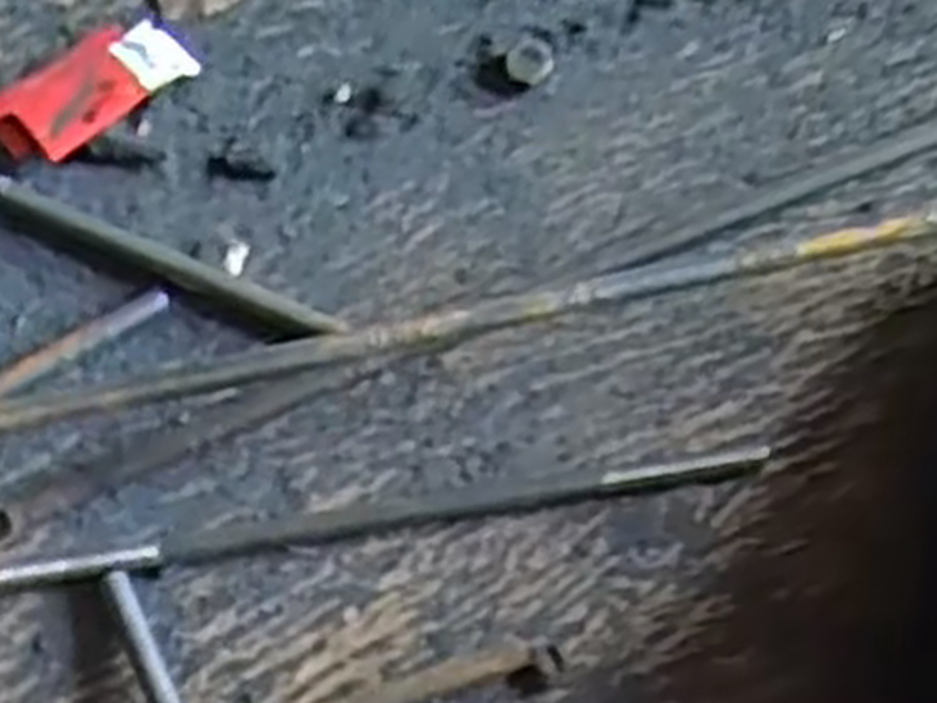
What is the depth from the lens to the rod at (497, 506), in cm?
57.2
